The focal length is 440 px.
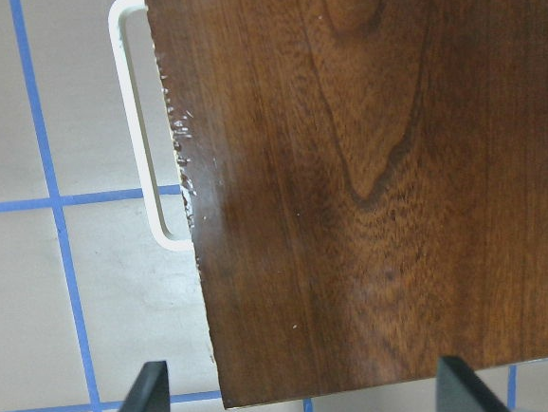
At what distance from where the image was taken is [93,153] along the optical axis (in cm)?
44.1

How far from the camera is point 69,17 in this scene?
1.366 ft

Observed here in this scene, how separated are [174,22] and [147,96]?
0.223 meters

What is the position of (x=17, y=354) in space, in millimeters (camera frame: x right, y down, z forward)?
(-284, 164, 478)

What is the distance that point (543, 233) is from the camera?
25.8 cm

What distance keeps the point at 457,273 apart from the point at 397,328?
0.157 ft

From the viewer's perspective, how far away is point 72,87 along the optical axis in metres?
0.428

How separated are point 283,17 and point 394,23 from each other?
0.189 feet

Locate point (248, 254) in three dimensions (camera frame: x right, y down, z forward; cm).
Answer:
(-1.4, 2.8, 25.0)

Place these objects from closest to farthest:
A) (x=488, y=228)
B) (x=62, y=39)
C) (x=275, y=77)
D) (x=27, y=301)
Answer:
1. (x=275, y=77)
2. (x=488, y=228)
3. (x=62, y=39)
4. (x=27, y=301)

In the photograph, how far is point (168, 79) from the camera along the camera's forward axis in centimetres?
22.9

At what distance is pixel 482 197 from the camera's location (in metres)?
0.252

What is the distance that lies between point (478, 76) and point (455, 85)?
0.013 metres

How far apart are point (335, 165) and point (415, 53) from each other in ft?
0.235

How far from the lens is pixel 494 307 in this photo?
265mm

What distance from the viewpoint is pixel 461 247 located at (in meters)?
0.257

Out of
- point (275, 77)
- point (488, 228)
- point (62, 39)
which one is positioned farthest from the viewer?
point (62, 39)

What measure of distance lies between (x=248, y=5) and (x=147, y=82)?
0.235 m

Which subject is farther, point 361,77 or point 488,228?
point 488,228

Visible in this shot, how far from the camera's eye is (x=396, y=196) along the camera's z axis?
24.9cm

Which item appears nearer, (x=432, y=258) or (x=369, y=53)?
(x=369, y=53)

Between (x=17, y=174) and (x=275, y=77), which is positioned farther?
(x=17, y=174)

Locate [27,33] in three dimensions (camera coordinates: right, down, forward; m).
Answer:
(-0.237, -0.165, 0.417)
